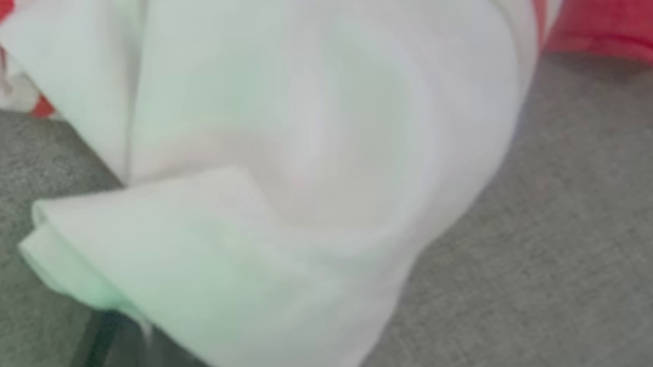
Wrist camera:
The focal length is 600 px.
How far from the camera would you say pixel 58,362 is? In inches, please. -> 3.6
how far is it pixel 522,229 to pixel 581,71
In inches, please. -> 1.9
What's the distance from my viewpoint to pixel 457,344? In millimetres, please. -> 129
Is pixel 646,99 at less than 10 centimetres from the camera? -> No
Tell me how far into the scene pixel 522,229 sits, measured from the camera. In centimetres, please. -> 14.4
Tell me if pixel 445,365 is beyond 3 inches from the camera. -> Yes
